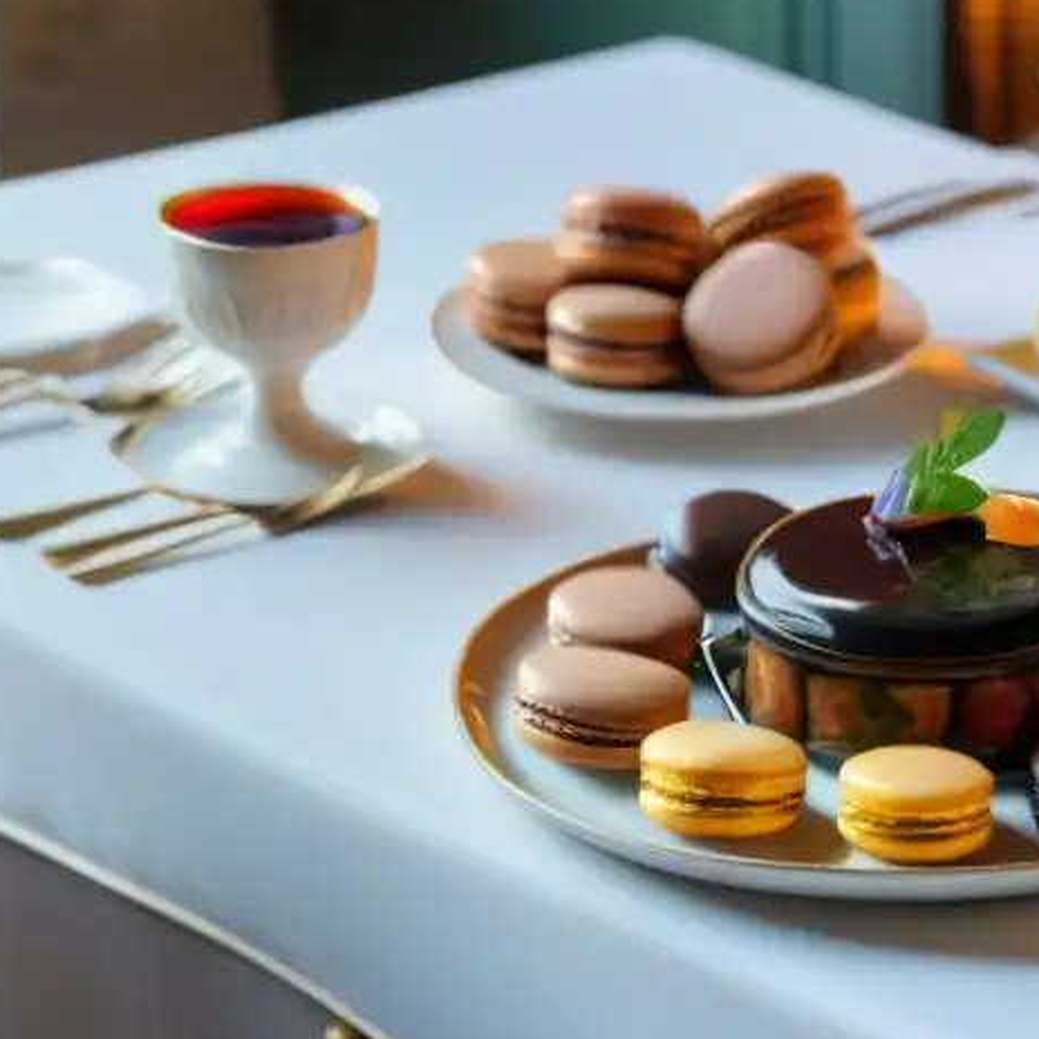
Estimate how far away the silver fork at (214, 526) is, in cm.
149.2
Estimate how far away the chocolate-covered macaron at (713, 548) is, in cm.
135.4
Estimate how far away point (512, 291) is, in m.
1.633
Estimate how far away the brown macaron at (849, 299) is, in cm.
166.3
